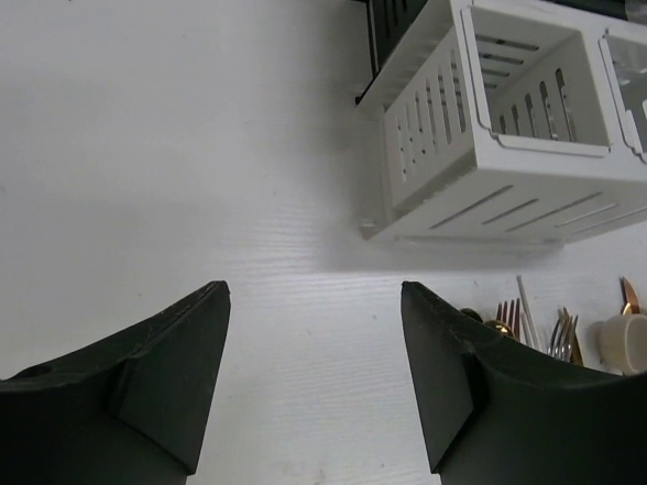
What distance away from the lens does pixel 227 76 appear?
0.31 meters

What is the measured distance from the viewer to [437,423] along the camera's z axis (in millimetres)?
101

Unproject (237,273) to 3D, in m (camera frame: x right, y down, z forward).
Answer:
(-0.056, 0.020, 0.278)

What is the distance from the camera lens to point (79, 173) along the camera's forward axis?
265 millimetres

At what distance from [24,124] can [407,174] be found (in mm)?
238

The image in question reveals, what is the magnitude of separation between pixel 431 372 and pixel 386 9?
0.932ft

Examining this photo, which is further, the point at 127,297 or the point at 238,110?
the point at 238,110

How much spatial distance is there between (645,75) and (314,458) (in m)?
0.33

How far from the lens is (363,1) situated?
360 mm

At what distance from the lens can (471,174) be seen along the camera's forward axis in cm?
19.8

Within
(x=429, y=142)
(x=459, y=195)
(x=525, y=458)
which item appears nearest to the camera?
(x=525, y=458)

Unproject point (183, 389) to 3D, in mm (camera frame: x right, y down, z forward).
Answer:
(-35, 37, 107)

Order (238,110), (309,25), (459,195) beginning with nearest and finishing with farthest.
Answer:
(459,195) < (238,110) < (309,25)

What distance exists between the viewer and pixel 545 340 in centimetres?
33.7

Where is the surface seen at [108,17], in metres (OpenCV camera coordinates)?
(-0.147, -0.155, 0.294)

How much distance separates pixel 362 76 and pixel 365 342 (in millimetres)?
208

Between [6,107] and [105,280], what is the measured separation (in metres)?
0.12

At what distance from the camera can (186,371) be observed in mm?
109

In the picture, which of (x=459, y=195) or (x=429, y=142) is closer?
(x=459, y=195)

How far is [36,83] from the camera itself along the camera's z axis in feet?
0.89

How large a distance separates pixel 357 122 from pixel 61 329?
242mm

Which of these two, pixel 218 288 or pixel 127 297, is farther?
pixel 127 297

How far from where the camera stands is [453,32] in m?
0.21
